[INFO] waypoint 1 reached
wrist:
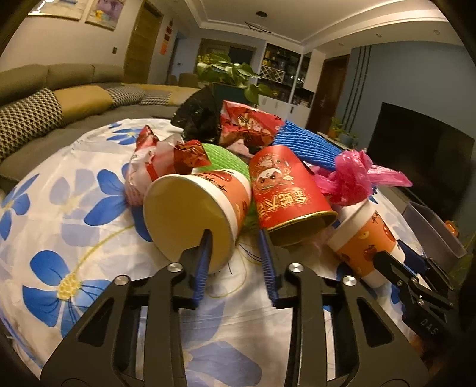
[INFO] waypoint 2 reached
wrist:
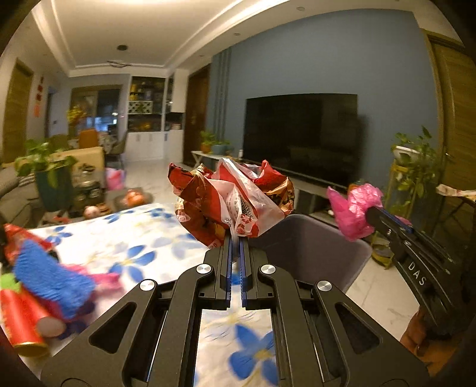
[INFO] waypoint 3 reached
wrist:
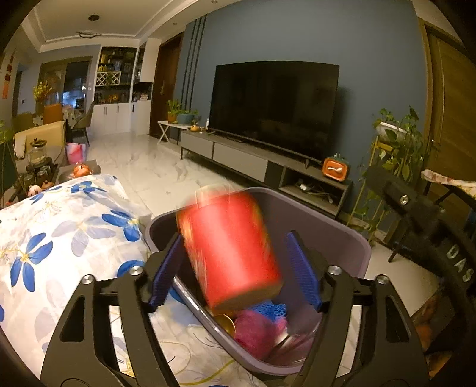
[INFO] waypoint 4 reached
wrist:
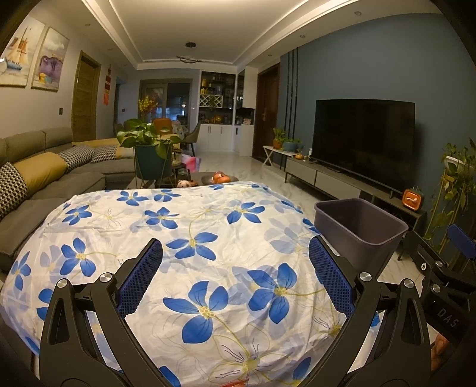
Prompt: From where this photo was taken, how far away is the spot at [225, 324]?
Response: Approximately 19.2 cm.

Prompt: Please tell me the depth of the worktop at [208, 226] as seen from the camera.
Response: It's roughly 39.6 cm from the lens.

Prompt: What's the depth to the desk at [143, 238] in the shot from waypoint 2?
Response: Its depth is about 32.0 cm.

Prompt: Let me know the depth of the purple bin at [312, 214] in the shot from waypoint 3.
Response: About 26.8 cm from the camera.

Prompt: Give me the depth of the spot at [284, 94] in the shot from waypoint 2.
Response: That's 187.8 cm.

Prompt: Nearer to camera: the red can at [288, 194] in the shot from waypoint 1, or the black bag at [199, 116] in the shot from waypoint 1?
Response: I'd say the red can.

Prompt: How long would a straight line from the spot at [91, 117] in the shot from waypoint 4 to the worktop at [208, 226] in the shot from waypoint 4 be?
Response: I'd say 360.5 cm.

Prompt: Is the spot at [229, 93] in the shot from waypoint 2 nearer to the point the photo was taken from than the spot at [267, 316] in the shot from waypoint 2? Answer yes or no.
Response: no

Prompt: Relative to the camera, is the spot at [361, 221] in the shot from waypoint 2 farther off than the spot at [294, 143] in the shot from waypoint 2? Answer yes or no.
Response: no

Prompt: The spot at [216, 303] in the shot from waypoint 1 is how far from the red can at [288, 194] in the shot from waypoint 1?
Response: 9.6 cm

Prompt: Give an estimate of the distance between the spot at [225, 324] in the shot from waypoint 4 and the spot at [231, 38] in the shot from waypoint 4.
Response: 405.8 cm or so.

